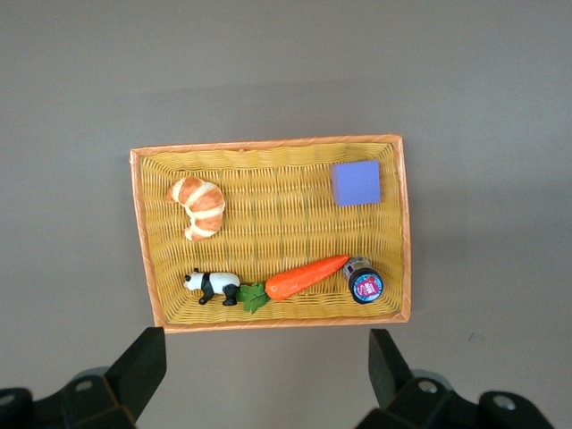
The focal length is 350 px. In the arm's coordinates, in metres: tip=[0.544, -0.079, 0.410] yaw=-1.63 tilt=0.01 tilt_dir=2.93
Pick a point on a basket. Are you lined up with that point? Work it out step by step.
Basket: pixel (284, 222)
Spot straight below the gripper: (283, 230)
Error right in the picture ≈ 0.002 m
Error up in the picture ≈ 0.013 m
Picture right, in the arm's axes = (cos(yaw), sin(yaw)) = (cos(-1.63), sin(-1.63)) = (-0.059, -0.998)
Picture up, in the arm's axes = (-sin(yaw), cos(yaw)) = (0.998, -0.059)
Move = error right × picture right + error up × picture up = 0.002 × (-0.059, -0.998) + 0.013 × (0.998, -0.059) = (0.013, -0.003) m
New position = tip + move = (0.544, -0.079) + (0.013, -0.003) = (0.557, -0.082) m
Distance to move = √(0.013² + (-0.003)²) = 0.013 m
Lined up (within 0.02 m)? 0.013 < 0.02, so yes
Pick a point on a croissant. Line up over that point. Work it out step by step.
Croissant: pixel (201, 198)
Spot straight below the gripper: (283, 230)
Error right in the picture ≈ -0.121 m
Error up in the picture ≈ 0.057 m
Picture right, in the arm's axes = (cos(yaw), sin(yaw)) = (cos(-1.63), sin(-1.63)) = (-0.059, -0.998)
Picture up, in the arm's axes = (-sin(yaw), cos(yaw)) = (0.998, -0.059)
Move = error right × picture right + error up × picture up = -0.121 × (-0.059, -0.998) + 0.057 × (0.998, -0.059) = (0.064, 0.117) m
New position = tip + move = (0.544, -0.079) + (0.064, 0.117) = (0.608, 0.038) m
Distance to move = √(0.064² + 0.117²) = 0.133 m
Lined up before moving (within 0.02 m)? 0.133 ≥ 0.02, so no
